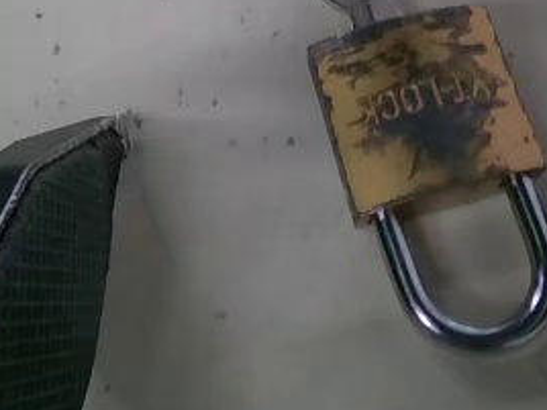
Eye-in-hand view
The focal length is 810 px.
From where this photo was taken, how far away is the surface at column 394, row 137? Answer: ~0.093 meters
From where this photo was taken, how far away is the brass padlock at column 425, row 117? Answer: ~0.093 meters
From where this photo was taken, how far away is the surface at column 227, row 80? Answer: ~0.108 meters
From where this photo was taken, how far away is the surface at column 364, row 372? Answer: ~0.098 meters
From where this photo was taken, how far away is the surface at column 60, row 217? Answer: ~0.081 meters
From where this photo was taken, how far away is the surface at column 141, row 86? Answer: ~0.110 meters
